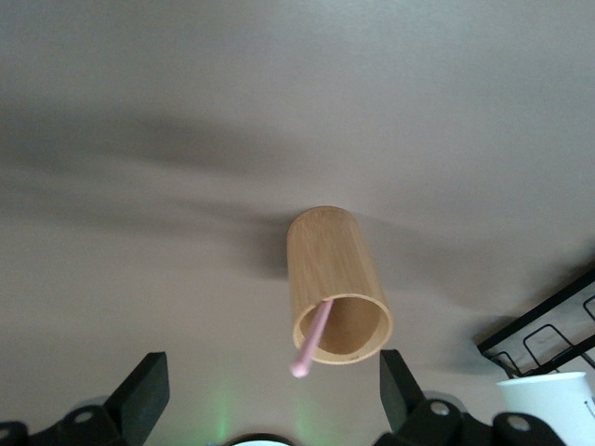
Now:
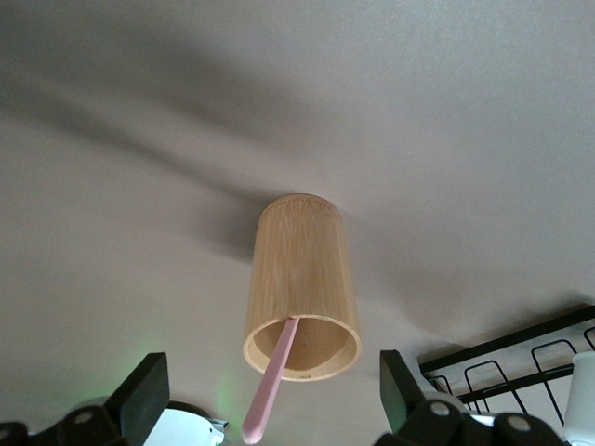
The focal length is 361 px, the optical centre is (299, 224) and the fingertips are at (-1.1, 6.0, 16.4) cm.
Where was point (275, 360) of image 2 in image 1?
[315, 330]
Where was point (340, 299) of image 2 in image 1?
[362, 278]
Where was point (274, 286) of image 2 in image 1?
[306, 281]
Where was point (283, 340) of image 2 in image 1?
[317, 317]
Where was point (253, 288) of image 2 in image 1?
[291, 290]
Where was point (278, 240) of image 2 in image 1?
[303, 247]
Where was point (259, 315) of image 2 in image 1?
[299, 306]
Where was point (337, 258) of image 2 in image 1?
[355, 249]
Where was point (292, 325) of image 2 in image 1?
[325, 306]
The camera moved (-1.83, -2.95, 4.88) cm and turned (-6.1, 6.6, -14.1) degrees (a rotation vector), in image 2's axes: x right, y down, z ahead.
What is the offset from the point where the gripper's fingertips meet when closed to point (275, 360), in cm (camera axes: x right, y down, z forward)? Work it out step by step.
Match in image 1: (315, 330)
Lens distortion: small
Corrected for the turn = (315, 330) rotated by (6.1, -6.6, 14.1) degrees = (253, 286)
Disparity in y = 286 - 360 = -74 px
Pixels from centre = 286 - 224 = 62 px
Depth = (focal length * move down - pixels from centre * move ahead) / disparity = (361 * (-2.95) - 62 * 4.88) / (-74) = (-1064.95 - 302.56) / (-74) = -1367.51 / (-74) = 18.5 cm
Right of the camera = (x - centre x) * depth / focal length = (275 - 299) * 18.5 / 361 = -1.2 cm
Down from the camera = (y - centre y) * depth / focal length = (360 - 224) * 18.5 / 361 = 7.0 cm
From the fingertips = (right, down, depth) - fingertips = (-1.2, 7.0, 18.5) - (-1.1, 6.0, 16.4) = (-0.1, 1.0, 2.1) cm
Between the fingers? no
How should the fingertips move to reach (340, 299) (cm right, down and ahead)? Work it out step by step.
Match in image 1: (362, 278)
Lens distortion: small
Corrected for the turn = (362, 278) rotated by (6.1, -6.6, 14.1) degrees = (310, 247)
Disparity in y = 247 - 299 = -52 px
Pixels from centre = 247 - 224 = 23 px
Depth = (focal length * move down - pixels from centre * move ahead) / disparity = (361 * (-2.95) - 23 * 4.88) / (-52) = (-1064.95 - 112.24) / (-52) = -1177.19 / (-52) = 22.6 cm
Right of the camera = (x - centre x) * depth / focal length = (340 - 299) * 22.6 / 361 = 2.6 cm
Down from the camera = (y - centre y) * depth / focal length = (299 - 224) * 22.6 / 361 = 4.7 cm
From the fingertips = (right, down, depth) - fingertips = (2.6, 4.7, 22.6) - (-1.1, 6.0, 16.4) = (3.7, -1.3, 6.2) cm
Between the fingers? no
